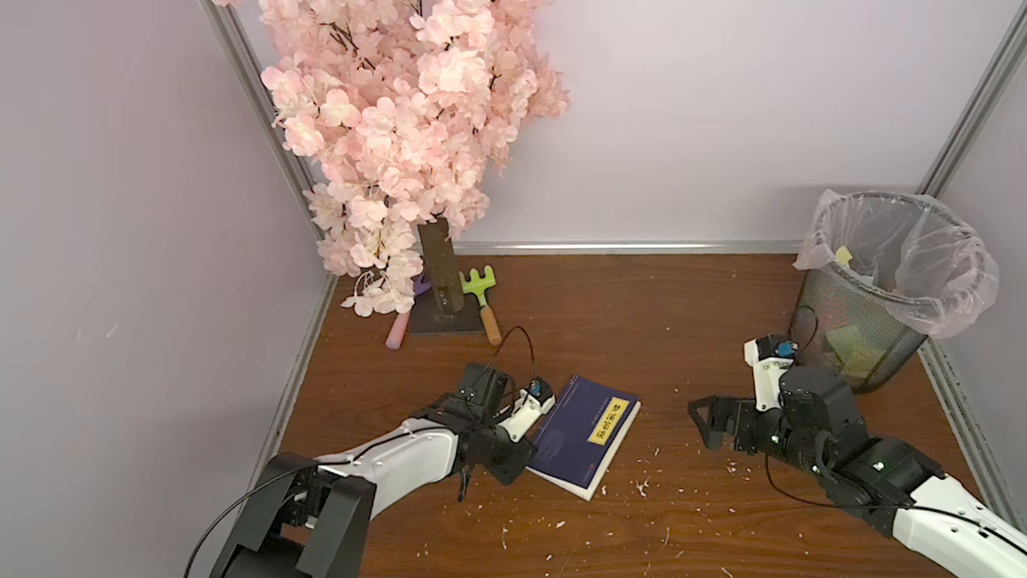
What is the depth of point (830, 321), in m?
0.92
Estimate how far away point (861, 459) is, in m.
0.57
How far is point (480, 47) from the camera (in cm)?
58.1
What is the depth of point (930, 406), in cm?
100.1
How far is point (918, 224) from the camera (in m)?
0.93
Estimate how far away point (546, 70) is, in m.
0.94
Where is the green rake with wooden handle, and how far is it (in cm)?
(476, 283), 116.4 cm
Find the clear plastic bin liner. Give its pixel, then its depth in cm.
(922, 263), 93.6 cm
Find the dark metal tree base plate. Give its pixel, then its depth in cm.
(433, 312), 113.1 cm
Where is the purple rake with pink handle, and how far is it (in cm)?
(396, 336), 108.1 cm
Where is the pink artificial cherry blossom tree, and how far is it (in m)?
(419, 69), 0.627 m
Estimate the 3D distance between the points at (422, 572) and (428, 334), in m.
0.42
